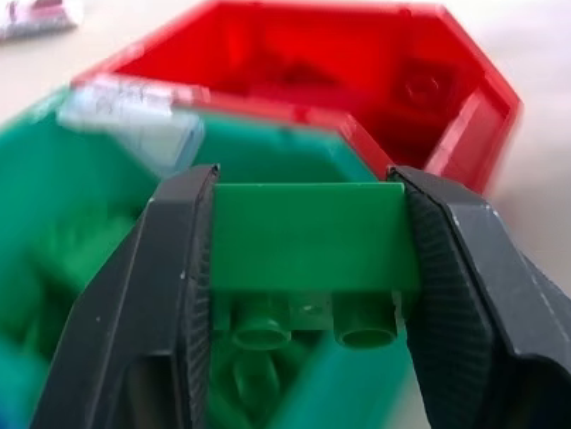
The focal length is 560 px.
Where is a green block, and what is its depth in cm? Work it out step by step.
Position in the image: (307, 238)
Edges: (314, 185), (315, 329)
Apparent span = √((315 - 314)² + (329 - 185)²) = 144 px
Actual span ≈ 2.4 cm
Depth = focal length · actual span / apparent span = 560 · 2.4 / 144 = 9.3 cm
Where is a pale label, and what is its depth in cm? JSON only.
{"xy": [132, 112], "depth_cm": 22.7}
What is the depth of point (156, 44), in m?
0.279
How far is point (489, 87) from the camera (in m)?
0.259
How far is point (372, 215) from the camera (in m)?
0.089
